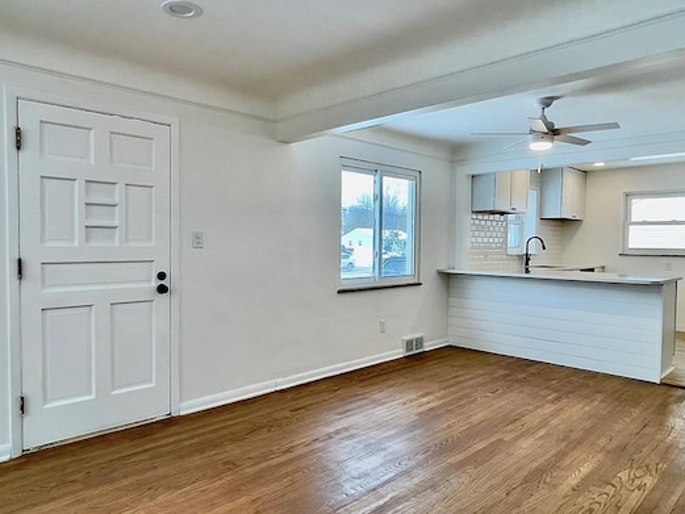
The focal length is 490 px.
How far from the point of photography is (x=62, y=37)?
109 inches

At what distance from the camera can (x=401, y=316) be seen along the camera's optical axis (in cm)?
538

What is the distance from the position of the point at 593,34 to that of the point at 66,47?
2911 mm

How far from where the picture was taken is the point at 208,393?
371 cm

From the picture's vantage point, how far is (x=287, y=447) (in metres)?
3.00

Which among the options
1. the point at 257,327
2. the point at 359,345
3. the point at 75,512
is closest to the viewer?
the point at 75,512

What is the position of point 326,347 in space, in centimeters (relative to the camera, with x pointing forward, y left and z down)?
(459, 15, 85)

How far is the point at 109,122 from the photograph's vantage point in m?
3.14

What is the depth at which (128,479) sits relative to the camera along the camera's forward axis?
8.43 feet

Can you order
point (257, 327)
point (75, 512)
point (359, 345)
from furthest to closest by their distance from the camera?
point (359, 345)
point (257, 327)
point (75, 512)

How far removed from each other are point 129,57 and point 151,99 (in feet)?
1.09

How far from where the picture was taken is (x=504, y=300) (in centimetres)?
559

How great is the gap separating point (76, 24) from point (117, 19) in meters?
0.26

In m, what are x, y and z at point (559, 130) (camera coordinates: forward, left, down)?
(4.03, -1.77, -1.03)

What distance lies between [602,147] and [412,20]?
3.19 m

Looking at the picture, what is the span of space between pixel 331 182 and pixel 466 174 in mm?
2093

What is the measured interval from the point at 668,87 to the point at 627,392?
97.2 inches

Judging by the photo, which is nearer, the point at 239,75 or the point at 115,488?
the point at 115,488

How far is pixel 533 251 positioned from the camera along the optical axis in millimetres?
7582

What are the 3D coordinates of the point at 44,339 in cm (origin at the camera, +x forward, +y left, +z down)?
(292, 181, 50)

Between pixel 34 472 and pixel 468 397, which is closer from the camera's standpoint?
pixel 34 472

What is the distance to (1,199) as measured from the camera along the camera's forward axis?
2.73 metres

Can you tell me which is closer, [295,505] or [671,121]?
[295,505]
